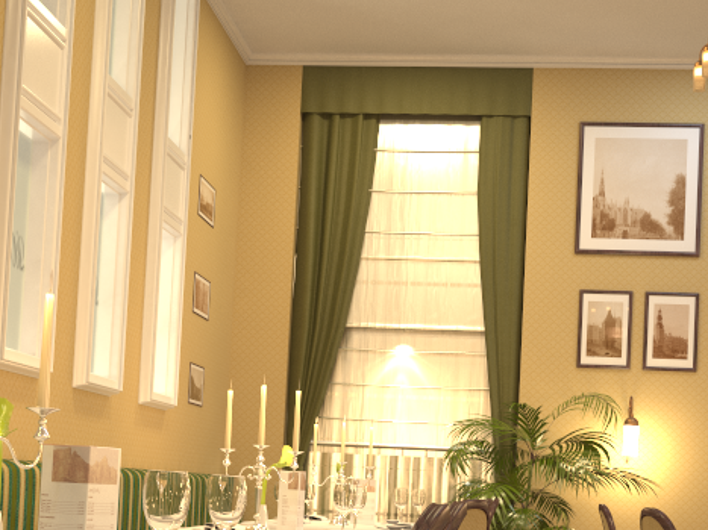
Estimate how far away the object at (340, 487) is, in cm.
815.3
